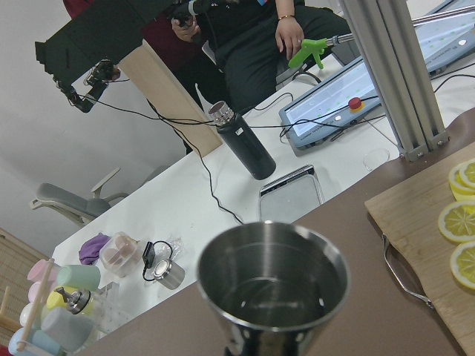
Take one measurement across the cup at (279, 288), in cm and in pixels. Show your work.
Actual size ≈ 8.4 cm
Edge pixels: (199, 288), (348, 288)
Size in pixels = 348 - 199 = 149 px
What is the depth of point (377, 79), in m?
0.451
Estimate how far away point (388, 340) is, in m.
0.391
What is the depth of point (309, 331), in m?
0.176
